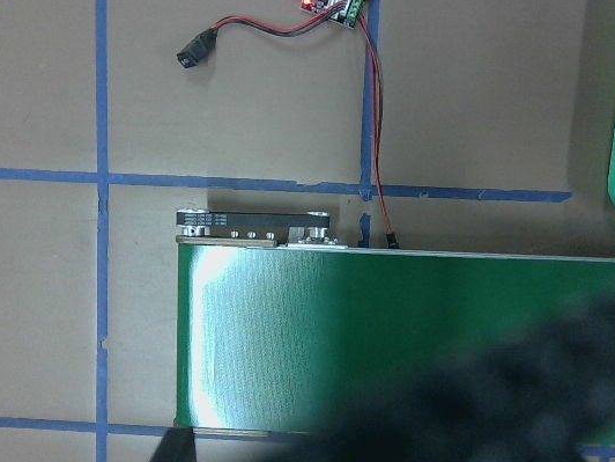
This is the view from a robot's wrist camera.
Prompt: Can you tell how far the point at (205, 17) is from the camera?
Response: 18.7in

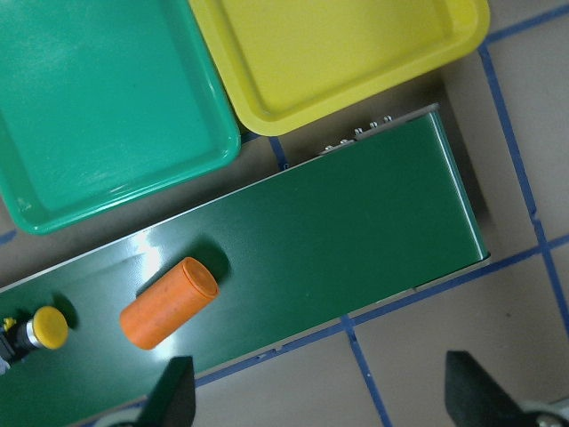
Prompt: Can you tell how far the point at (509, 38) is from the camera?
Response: 16.8in

